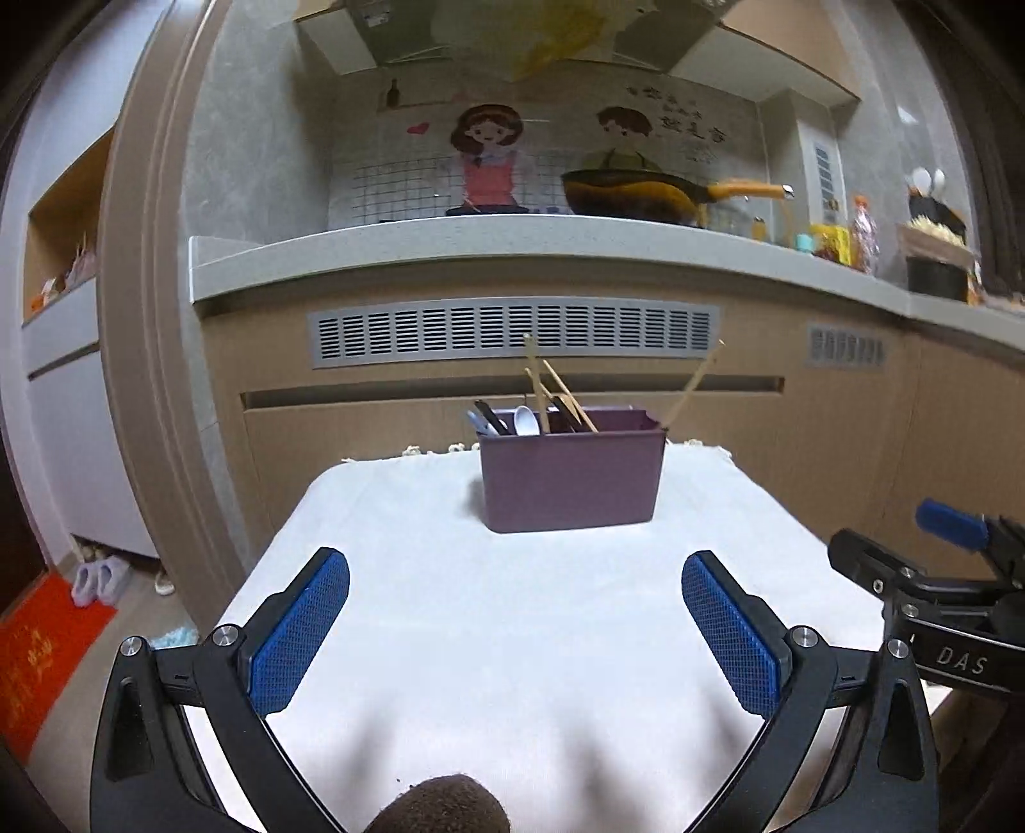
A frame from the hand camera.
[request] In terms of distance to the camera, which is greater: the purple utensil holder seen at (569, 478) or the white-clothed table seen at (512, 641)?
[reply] purple utensil holder
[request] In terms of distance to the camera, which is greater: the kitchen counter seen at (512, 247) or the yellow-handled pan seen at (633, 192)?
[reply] yellow-handled pan
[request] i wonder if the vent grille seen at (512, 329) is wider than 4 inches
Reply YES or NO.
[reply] NO
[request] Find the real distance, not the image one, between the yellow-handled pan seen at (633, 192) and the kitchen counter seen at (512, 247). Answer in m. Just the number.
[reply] 0.355
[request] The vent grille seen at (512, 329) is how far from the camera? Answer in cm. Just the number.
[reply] 50.6
